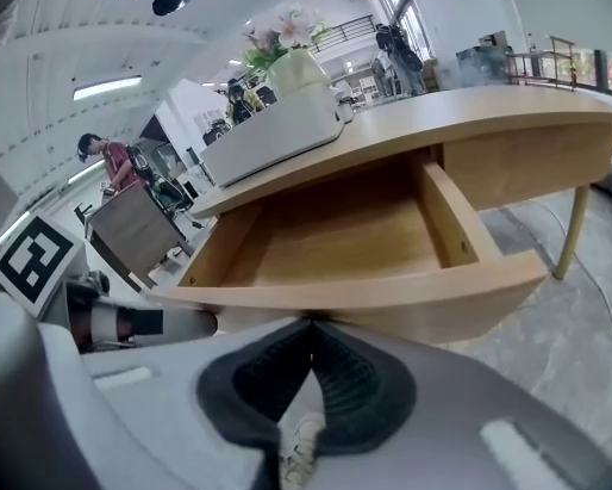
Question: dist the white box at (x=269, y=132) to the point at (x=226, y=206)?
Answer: Best guess: 0.125 metres.

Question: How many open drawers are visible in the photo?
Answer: There is one open drawer.

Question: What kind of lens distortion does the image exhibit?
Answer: Strong wide-angle, fisheye-like curvature.

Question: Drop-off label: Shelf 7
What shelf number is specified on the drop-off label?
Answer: The label specifies shelf number 7.

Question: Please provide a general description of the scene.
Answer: A gripper is positioned in front of a wooden desk with an empty, open drawer. Flowers in a pale vase and a long white container are on or near the desktop. A person in a red top stands in the background of a bright, spacious indoor area.

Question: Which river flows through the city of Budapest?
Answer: The Danube.

